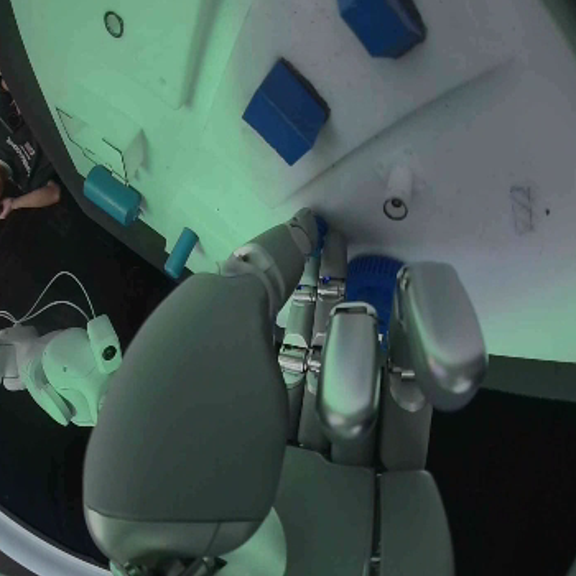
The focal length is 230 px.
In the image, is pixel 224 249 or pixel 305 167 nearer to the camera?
pixel 305 167

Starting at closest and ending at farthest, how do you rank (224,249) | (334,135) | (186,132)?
1. (334,135)
2. (186,132)
3. (224,249)

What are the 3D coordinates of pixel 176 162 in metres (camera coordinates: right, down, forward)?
(-0.074, -0.072, 0.135)

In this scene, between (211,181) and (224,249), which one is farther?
(224,249)

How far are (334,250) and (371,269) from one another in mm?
23

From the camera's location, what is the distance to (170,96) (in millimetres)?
83

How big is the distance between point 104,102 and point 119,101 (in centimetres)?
1.5

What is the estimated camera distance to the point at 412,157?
0.234ft

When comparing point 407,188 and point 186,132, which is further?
point 186,132

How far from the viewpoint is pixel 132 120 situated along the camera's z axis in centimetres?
11.1

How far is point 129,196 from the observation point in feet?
0.61

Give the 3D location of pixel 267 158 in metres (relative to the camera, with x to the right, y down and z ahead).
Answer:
(-0.008, -0.047, 0.096)

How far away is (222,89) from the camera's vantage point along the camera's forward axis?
0.246ft

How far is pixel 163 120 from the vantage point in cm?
10.6

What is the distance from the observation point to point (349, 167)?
0.09m

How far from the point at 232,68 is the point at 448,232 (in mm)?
102

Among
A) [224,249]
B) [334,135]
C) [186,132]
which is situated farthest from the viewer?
[224,249]

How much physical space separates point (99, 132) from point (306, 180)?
13.7 cm

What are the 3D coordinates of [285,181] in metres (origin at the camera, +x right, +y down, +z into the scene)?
(0.000, -0.040, 0.103)

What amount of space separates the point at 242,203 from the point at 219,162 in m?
0.03

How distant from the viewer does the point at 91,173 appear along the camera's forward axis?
16.4 cm

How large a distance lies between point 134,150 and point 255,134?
0.10 m

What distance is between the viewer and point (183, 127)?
10.7 cm
